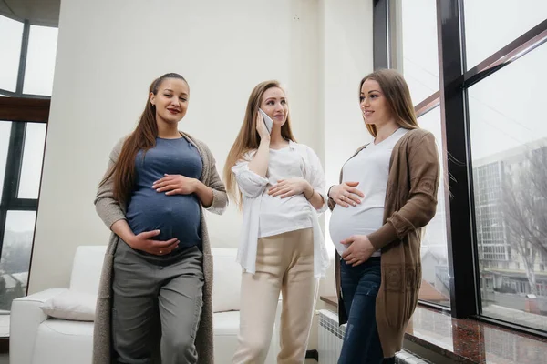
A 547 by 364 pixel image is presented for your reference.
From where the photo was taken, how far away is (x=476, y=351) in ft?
4.62

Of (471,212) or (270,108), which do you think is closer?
(270,108)

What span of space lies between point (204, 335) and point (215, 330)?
797mm

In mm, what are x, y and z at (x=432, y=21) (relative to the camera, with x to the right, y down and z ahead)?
(1028, -1040, 2646)

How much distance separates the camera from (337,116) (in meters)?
3.26

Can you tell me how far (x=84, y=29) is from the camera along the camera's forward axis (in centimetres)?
323

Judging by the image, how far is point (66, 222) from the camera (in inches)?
118

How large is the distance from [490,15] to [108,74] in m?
2.66

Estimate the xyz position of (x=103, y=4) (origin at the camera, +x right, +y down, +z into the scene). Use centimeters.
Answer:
(-136, -143, 328)

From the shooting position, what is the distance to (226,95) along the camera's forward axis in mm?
3352

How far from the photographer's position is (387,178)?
1.31 metres

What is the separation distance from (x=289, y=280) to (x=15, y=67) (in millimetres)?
3027

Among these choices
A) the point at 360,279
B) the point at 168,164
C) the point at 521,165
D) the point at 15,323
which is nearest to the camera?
the point at 360,279

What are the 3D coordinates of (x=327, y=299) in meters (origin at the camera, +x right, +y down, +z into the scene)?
(0.37, 0.80, 2.79)

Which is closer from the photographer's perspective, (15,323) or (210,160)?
(210,160)

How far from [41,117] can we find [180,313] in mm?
2578

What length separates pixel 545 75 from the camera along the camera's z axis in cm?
173

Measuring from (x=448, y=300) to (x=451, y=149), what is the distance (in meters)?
0.86

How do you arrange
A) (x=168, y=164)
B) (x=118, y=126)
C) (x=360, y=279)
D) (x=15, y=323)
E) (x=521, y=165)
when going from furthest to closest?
(x=118, y=126) → (x=15, y=323) → (x=521, y=165) → (x=168, y=164) → (x=360, y=279)

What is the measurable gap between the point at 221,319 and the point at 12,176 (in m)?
2.05

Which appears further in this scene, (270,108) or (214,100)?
(214,100)

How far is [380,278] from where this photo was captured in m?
1.21

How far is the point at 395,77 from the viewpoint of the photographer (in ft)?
4.53
